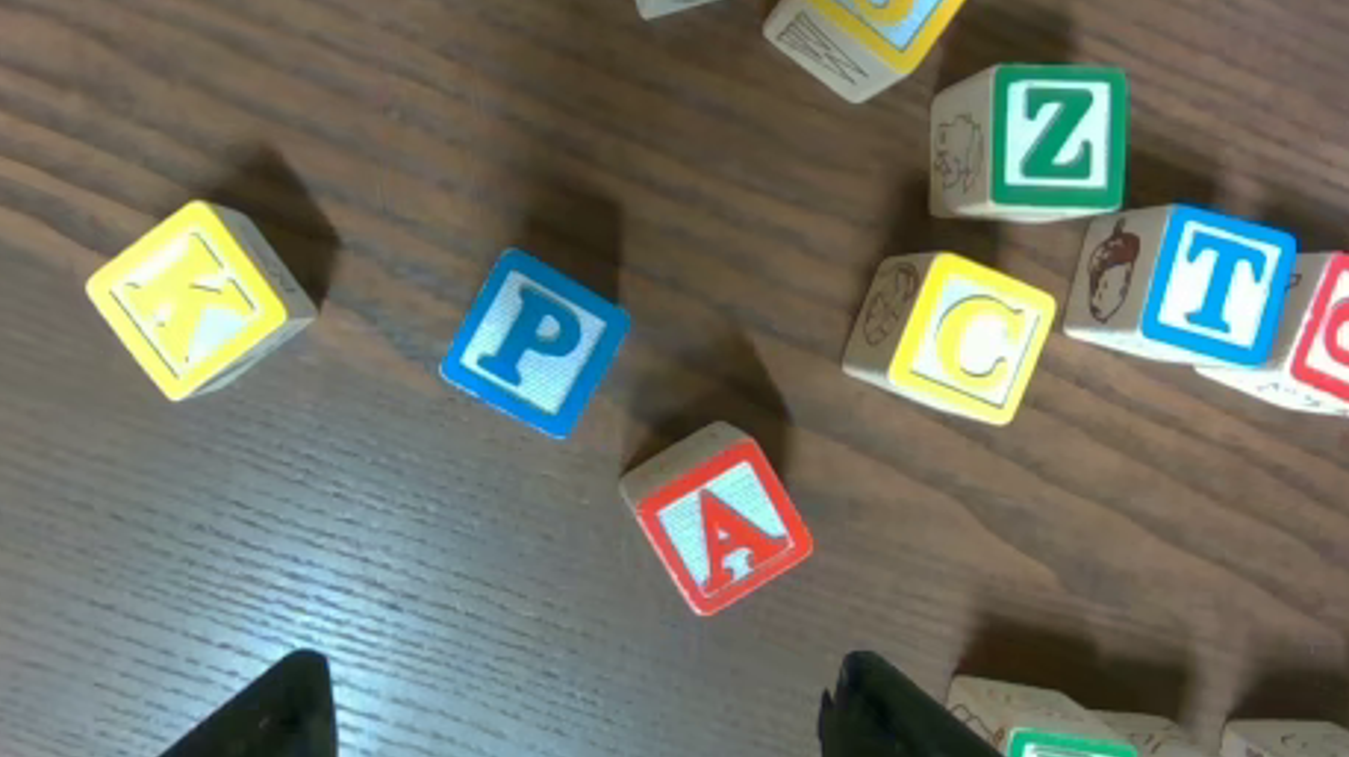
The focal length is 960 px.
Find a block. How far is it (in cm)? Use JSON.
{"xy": [201, 304], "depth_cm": 19.2}
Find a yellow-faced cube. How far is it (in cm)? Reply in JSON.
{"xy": [955, 322], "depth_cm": 20.1}
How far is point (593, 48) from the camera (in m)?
0.223
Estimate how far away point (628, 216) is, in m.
0.226
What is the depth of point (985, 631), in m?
0.238
